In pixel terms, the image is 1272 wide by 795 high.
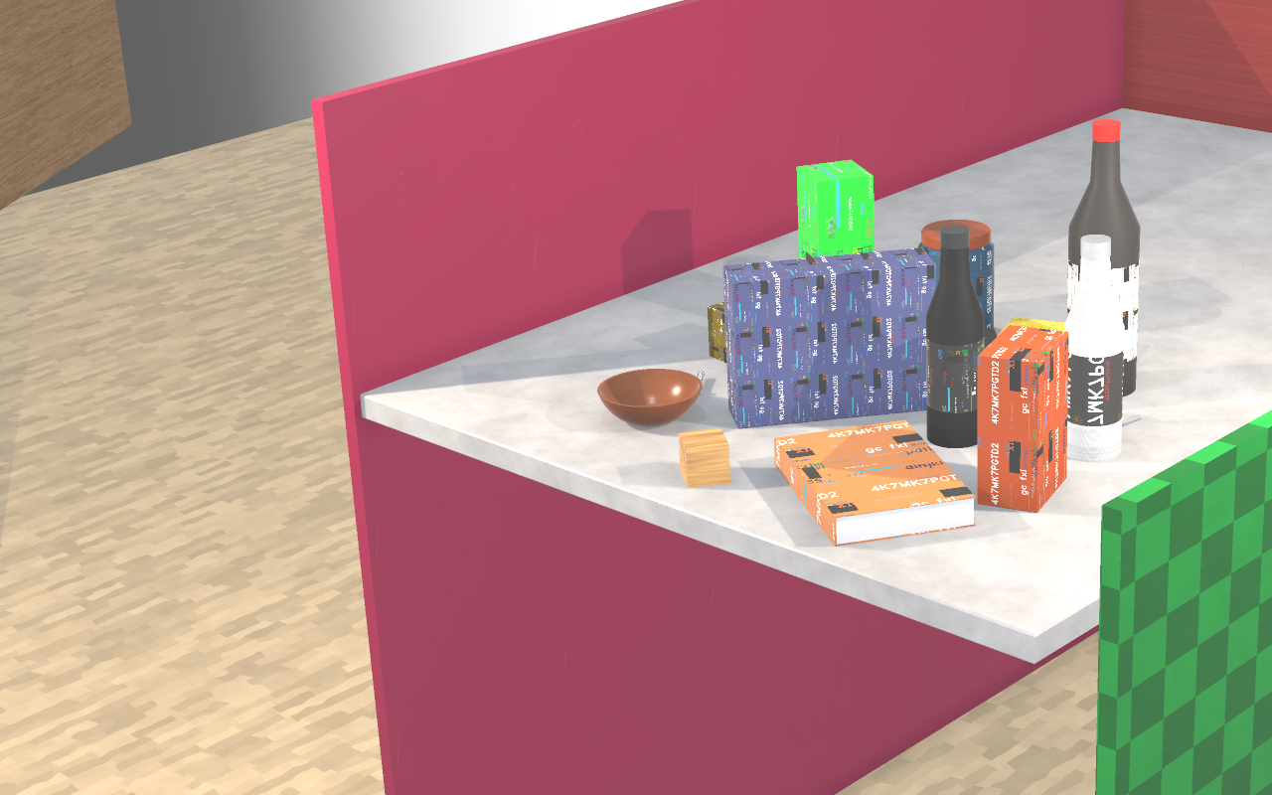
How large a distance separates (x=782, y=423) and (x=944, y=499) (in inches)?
12.53

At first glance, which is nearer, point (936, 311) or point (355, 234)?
point (936, 311)

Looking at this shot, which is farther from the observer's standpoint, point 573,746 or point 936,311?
point 573,746

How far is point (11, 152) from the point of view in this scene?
6.804 meters

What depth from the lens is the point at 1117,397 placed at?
238.1cm

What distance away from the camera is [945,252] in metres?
2.394

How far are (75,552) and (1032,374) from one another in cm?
272.4

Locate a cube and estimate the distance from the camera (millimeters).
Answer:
(704,457), 2383 millimeters

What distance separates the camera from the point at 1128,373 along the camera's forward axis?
2554mm

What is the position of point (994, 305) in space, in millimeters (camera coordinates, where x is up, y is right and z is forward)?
(112, 438, 2857)

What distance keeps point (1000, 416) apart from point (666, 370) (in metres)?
0.467

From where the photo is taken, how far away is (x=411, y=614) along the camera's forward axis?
282.9 cm

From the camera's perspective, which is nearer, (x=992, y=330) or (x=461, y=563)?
(x=992, y=330)

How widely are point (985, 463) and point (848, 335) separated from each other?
0.274 meters

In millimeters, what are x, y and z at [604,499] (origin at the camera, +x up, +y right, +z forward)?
(-106, -33, 2428)

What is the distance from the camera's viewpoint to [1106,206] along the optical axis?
2.489m

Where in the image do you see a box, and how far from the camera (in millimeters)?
[827,337], 2507 millimeters

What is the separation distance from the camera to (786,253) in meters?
3.088

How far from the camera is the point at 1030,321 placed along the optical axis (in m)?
2.721
